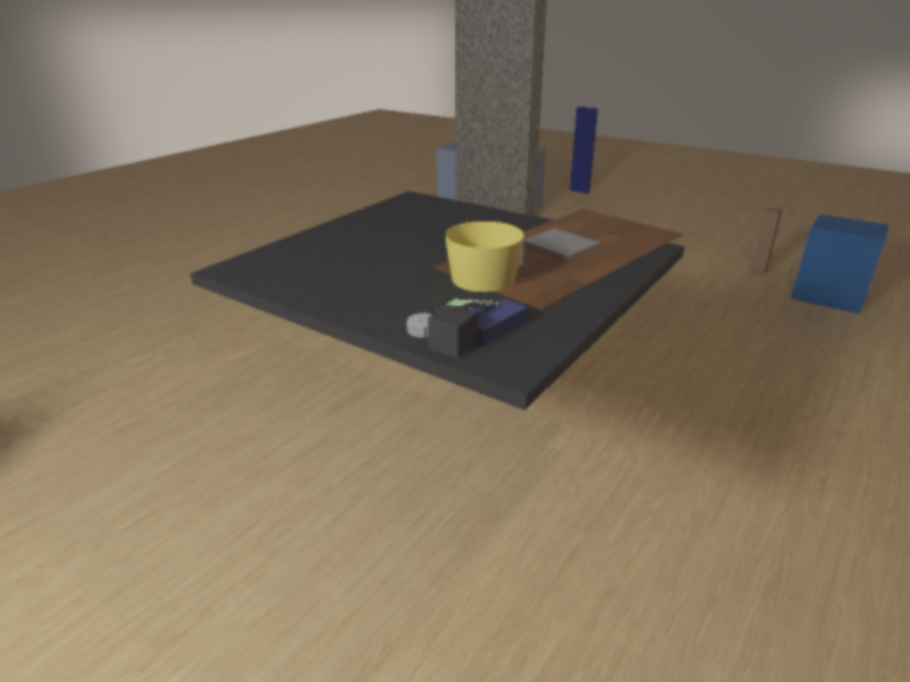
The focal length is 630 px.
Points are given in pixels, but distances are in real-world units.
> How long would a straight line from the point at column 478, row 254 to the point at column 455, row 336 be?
Roughly 24 cm.
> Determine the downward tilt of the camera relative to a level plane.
Roughly 29 deg.
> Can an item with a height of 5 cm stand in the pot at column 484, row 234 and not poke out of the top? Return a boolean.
True
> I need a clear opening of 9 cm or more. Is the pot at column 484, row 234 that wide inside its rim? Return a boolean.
True
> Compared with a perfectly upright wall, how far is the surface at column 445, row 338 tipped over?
Roughly 0 deg.
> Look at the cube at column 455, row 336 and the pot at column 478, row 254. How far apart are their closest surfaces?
Roughly 17 cm.
